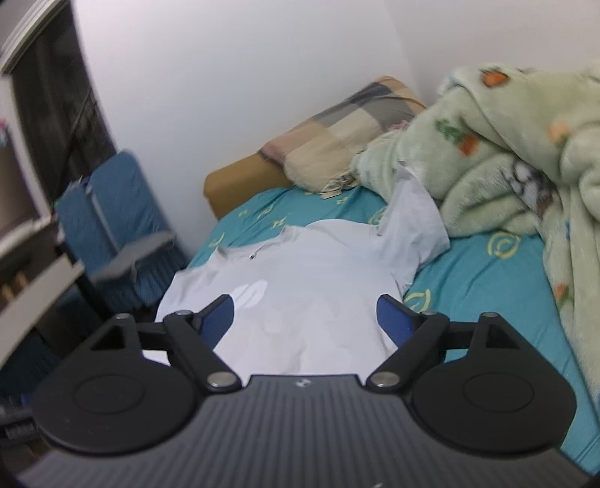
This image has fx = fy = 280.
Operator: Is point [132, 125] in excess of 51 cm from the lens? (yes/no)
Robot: yes
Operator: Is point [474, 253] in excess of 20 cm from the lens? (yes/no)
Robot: yes
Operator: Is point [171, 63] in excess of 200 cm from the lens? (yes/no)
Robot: no
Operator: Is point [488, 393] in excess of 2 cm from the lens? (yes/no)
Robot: yes
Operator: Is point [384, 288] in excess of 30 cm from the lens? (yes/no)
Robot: yes
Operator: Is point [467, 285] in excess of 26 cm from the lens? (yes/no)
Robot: yes
